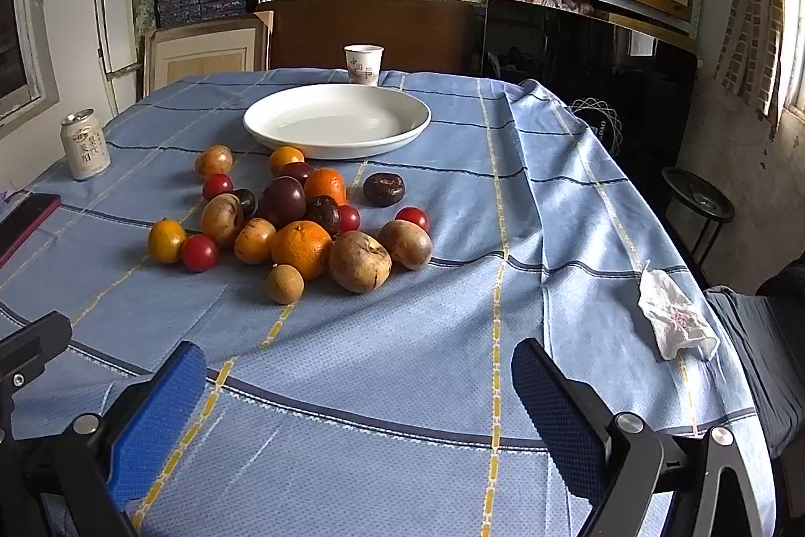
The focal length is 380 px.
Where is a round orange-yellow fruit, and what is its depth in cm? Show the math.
Location: (301, 245)
Endpoints: (277, 232), (326, 260)
Size in pixels = sqrt((326 - 277)**2 + (260 - 232)**2) = 56 px
Physical size ~ 4.3 cm
Distance = focal length * physical size / size in pixels = 380 * 4.3 / 56 = 29.2 cm
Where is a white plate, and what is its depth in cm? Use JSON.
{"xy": [332, 122], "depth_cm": 55.7}
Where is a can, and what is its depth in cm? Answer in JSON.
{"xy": [80, 131], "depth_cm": 40.4}
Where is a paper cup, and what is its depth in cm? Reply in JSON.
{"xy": [363, 57], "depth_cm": 65.3}
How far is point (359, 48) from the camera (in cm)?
68.4
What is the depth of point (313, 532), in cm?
14.2
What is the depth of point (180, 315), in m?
0.255
